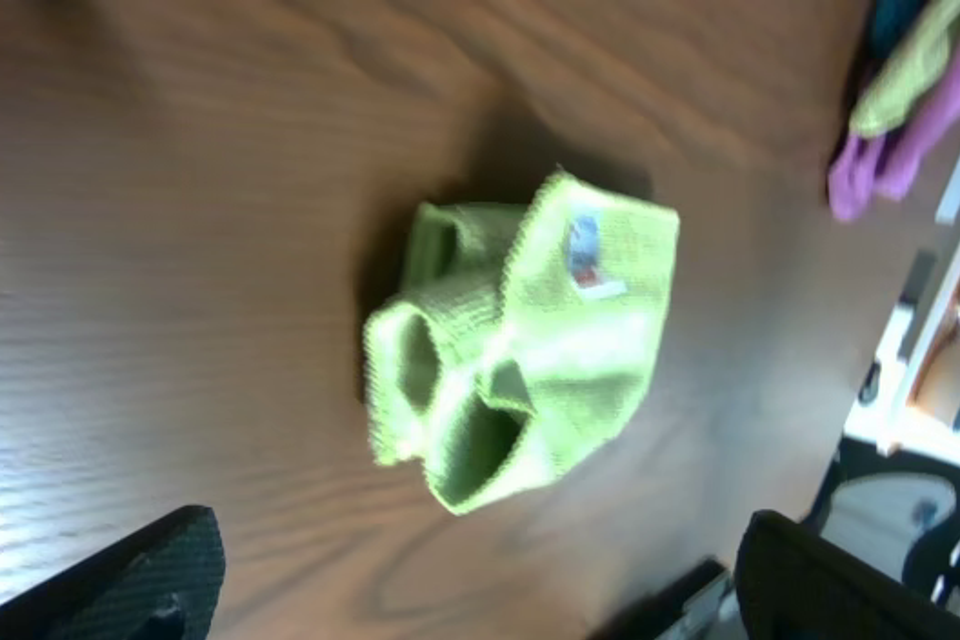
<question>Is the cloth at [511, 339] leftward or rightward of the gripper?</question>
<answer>Right</answer>
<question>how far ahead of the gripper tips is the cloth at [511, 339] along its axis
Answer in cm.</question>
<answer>~10.5 centimeters</answer>
